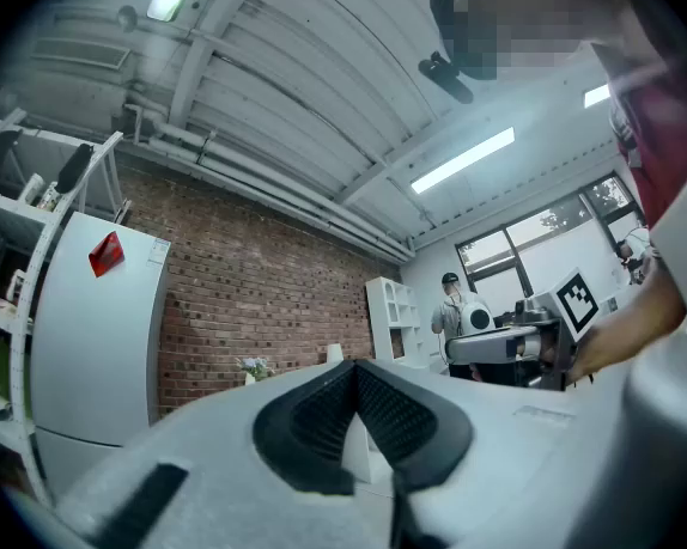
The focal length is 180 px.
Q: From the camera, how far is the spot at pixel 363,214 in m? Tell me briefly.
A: About 2.63 metres.
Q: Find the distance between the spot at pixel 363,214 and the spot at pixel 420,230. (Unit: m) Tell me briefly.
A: roughly 1.24 metres
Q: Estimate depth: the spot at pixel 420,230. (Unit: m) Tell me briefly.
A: Approximately 3.14 metres.
